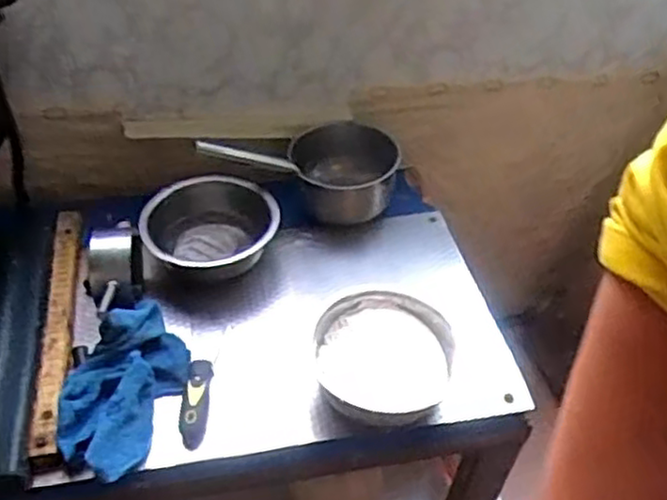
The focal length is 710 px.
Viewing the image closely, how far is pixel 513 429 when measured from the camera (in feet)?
2.740

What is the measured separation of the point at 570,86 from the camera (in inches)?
46.00

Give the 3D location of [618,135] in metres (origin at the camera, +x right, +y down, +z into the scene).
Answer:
(0.516, -0.207, 1.282)

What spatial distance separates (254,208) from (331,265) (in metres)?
0.139

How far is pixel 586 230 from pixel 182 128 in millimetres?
790

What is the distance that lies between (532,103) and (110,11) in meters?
0.670

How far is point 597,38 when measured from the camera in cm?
113.1

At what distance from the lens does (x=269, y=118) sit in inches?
42.63

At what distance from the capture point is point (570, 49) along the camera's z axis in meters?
1.134

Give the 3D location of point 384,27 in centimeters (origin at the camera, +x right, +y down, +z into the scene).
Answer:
(7.6, -32.9, 104.8)

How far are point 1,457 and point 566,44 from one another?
981 millimetres

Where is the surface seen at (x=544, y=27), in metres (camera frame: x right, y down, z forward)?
(0.331, -0.348, 1.110)

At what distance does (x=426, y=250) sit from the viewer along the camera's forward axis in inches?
41.05

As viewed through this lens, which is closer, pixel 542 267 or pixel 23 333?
pixel 23 333

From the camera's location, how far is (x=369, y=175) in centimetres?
113.5

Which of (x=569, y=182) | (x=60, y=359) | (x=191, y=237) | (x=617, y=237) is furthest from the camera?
(x=569, y=182)

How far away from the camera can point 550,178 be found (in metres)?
1.286

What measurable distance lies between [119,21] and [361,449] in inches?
25.33

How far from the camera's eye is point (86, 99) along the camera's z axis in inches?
40.42

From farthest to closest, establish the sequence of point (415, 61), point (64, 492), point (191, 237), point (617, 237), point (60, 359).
point (415, 61)
point (191, 237)
point (60, 359)
point (64, 492)
point (617, 237)

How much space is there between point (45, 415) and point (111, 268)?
18.9 cm

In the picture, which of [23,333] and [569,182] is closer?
[23,333]

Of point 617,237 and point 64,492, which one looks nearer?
point 617,237
